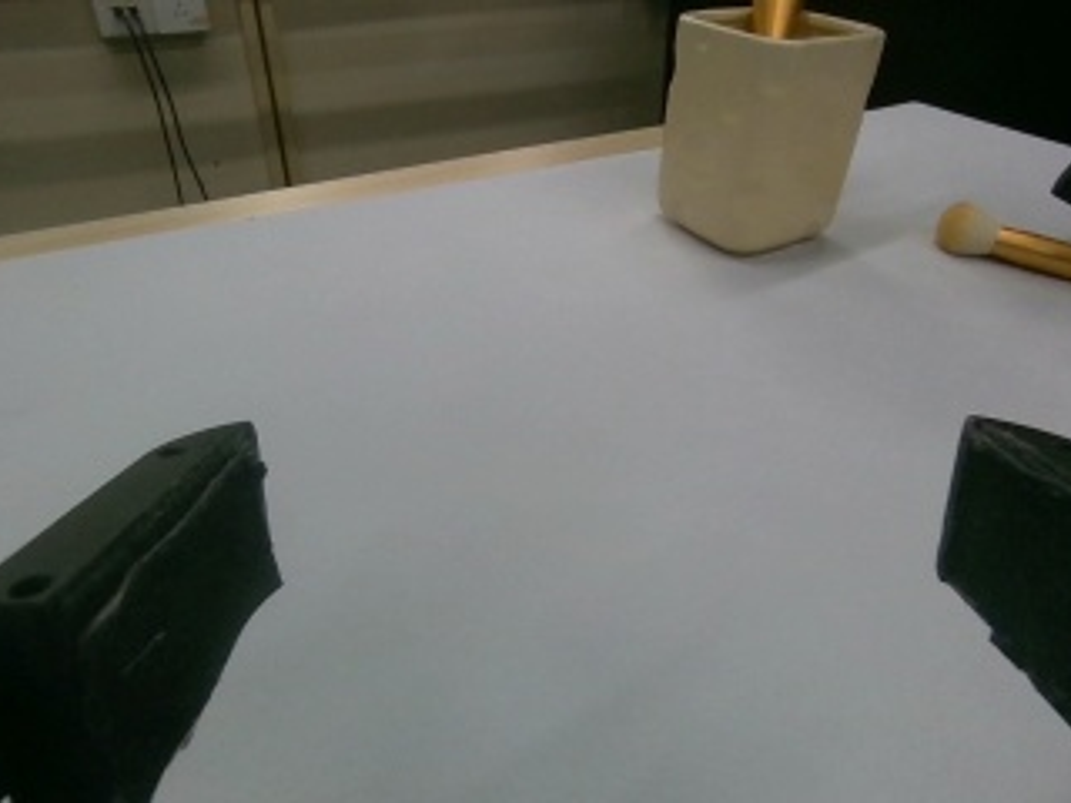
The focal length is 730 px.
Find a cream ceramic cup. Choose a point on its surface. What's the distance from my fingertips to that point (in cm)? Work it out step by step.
Where the fingertips would meet: at (595, 450), depth ≈ 11.4 cm
Cream ceramic cup: at (764, 105), depth ≈ 34.0 cm
Ahead = object depth - fingertip depth = 34.0 - 11.4 = 22.6 cm
Right of the fingertips ≈ 9.9 cm
Down from the fingertips ≈ -14.7 cm
Distance = √(ahead² + right² + down²) = √(22.6² + 9.9² + (-14.7)²) = 28.7 cm
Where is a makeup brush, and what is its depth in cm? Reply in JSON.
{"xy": [972, 235], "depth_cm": 39.4}
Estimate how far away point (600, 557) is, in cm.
22.3
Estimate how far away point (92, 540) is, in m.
0.066
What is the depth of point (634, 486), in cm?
24.8
